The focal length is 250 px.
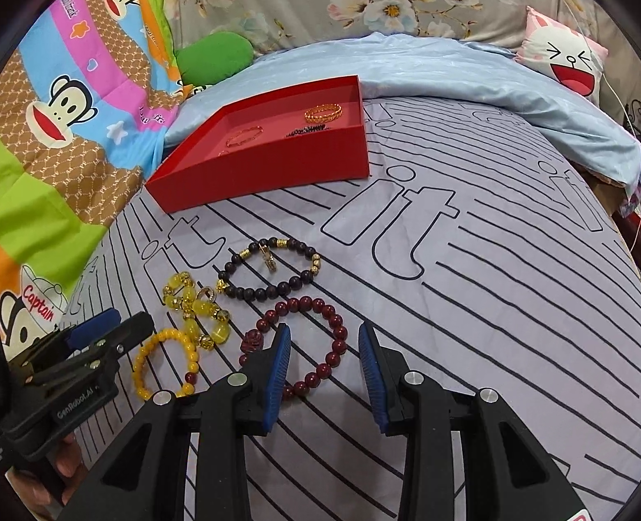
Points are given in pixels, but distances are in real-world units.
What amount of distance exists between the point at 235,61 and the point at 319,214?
1025 mm

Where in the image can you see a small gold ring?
(207,292)

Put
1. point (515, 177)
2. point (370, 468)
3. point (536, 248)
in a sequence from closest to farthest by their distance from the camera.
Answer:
point (370, 468), point (536, 248), point (515, 177)

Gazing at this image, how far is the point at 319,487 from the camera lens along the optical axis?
86 millimetres

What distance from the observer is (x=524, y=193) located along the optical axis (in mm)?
163

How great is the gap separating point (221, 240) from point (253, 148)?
3.25 inches

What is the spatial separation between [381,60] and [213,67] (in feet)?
2.279

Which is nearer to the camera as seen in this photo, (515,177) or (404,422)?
(404,422)

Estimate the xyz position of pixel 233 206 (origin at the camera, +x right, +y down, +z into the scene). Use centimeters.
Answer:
(-8.5, -5.2, 23.3)

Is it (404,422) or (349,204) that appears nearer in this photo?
(404,422)

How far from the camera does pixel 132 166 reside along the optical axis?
38.9 cm

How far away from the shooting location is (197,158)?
12.57 inches

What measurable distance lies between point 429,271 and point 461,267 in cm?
2.2

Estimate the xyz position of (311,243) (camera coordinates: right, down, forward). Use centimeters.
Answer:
(-0.6, -1.2, 18.1)

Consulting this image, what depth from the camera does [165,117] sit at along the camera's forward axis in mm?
499

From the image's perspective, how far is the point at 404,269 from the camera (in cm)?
15.0

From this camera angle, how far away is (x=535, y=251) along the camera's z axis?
13.1 centimetres

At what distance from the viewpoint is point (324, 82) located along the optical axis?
0.330m

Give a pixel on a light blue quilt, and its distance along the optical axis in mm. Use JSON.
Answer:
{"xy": [446, 66], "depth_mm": 380}
